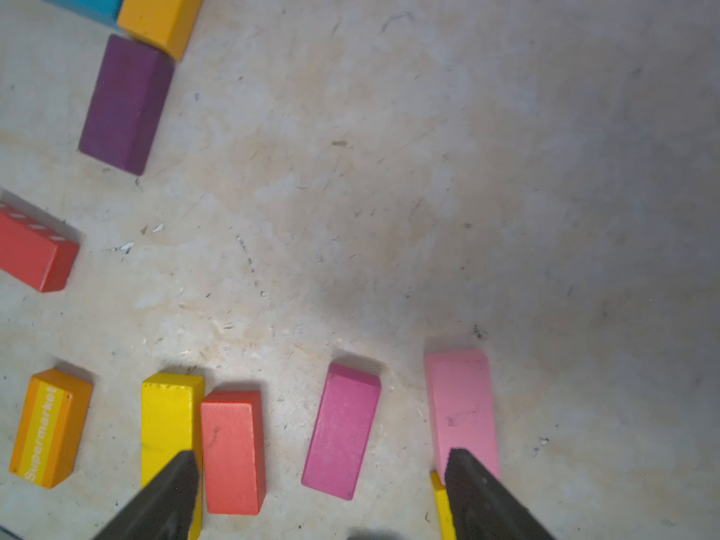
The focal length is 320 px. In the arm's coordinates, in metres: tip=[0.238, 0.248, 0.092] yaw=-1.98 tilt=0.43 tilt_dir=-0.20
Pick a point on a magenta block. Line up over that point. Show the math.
Magenta block: pixel (341, 430)
Spot straight below the gripper: (340, 373)
Error right in the picture ≈ 0.001 m
Error up in the picture ≈ -0.028 m
Picture right, in the arm's axes = (cos(yaw), sin(yaw)) = (cos(-1.98), sin(-1.98)) = (-0.398, -0.917)
Picture up, in the arm's axes = (-sin(yaw), cos(yaw)) = (0.917, -0.398)
Move = error right × picture right + error up × picture up = 0.001 × (-0.398, -0.917) + (-0.028) × (0.917, -0.398) = (-0.026, 0.010) m
Target = tip + move = (0.238, 0.248) + (-0.026, 0.010) = (0.212, 0.258) m
Length of the move = √((-0.026)² + 0.010²) = 0.028 m
Lined up before moving (within 0.02 m)? 0.028 ≥ 0.02, so no
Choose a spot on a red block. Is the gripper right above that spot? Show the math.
Red block: pixel (231, 452)
Spot straight below the gripper: (340, 373)
Error right in the picture ≈ -0.057 m
Error up in the picture ≈ -0.042 m
Picture right, in the arm's axes = (cos(yaw), sin(yaw)) = (cos(-1.98), sin(-1.98)) = (-0.398, -0.917)
Picture up, in the arm's axes = (-sin(yaw), cos(yaw)) = (0.917, -0.398)
Move = error right × picture right + error up × picture up = -0.057 × (-0.398, -0.917) + (-0.042) × (0.917, -0.398) = (-0.016, 0.069) m
Target = tip + move = (0.238, 0.248) + (-0.016, 0.069) = (0.222, 0.317) m
Length of the move = √((-0.016)² + 0.069²) = 0.071 m
Lined up (within 0.02 m)? 0.071 ≥ 0.02, so no
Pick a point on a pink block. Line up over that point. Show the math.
Pink block: pixel (460, 406)
Spot straight below the gripper: (340, 373)
Error right in the picture ≈ 0.059 m
Error up in the picture ≈ -0.014 m
Picture right, in the arm's axes = (cos(yaw), sin(yaw)) = (cos(-1.98), sin(-1.98)) = (-0.398, -0.917)
Picture up, in the arm's axes = (-sin(yaw), cos(yaw)) = (0.917, -0.398)
Move = error right × picture right + error up × picture up = 0.059 × (-0.398, -0.917) + (-0.014) × (0.917, -0.398) = (-0.036, -0.049) m
Target = tip + move = (0.238, 0.248) + (-0.036, -0.049) = (0.202, 0.199) m
Length of the move = √((-0.036)² + (-0.049)²) = 0.061 m
Lined up before moving (within 0.02 m)? 0.061 ≥ 0.02, so no
